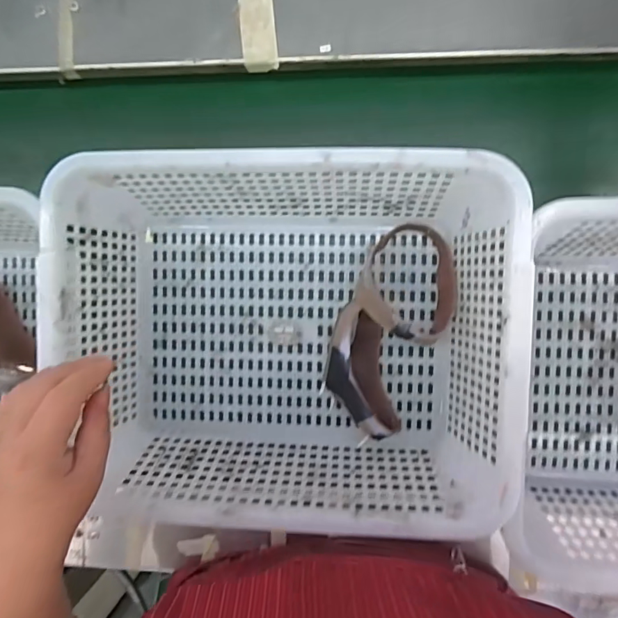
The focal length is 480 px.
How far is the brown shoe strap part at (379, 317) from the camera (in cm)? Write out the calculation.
Edge pixels: (436, 231), (348, 413)
True size ≈ 19.5 cm
Apparent size = √((436 - 348)² + (413 - 231)²) = 202 px
Distance from the camera = focal length · true size / apparent size = 480 · 19.5 / 202 = 46.3 cm
